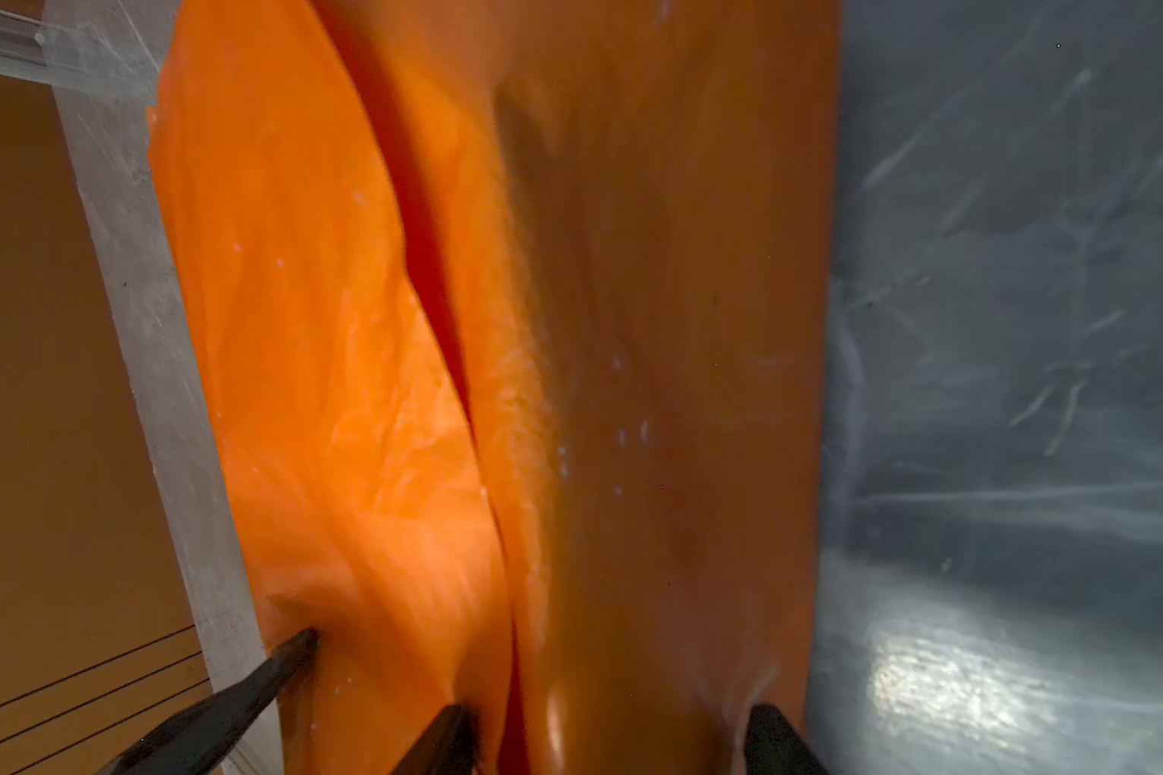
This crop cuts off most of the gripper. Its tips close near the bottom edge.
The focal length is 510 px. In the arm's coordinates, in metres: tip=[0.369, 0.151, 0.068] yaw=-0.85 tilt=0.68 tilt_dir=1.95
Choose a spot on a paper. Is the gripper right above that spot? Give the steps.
Paper: pixel (308, 353)
Where the gripper would land: (742, 597)
Offset right in the picture ≈ -0.051 m
Offset up in the picture ≈ 0.063 m
Picture right, in the arm's axes = (cos(yaw), sin(yaw)) = (cos(-0.85), sin(-0.85)) = (0.660, -0.751)
Picture up, in the arm's axes = (-sin(yaw), cos(yaw)) = (0.751, 0.660)
Move = offset right · picture right + offset up · picture up = -0.051 · (0.660, -0.751) + 0.063 · (0.751, 0.660) = (0.014, 0.080) m
New position = tip + move = (0.369, 0.151) + (0.014, 0.080) = (0.383, 0.231) m
Length of the move = √(0.014² + 0.080²) = 0.081 m
Lined up (within 0.02 m)? 0.081 ≥ 0.02, so no
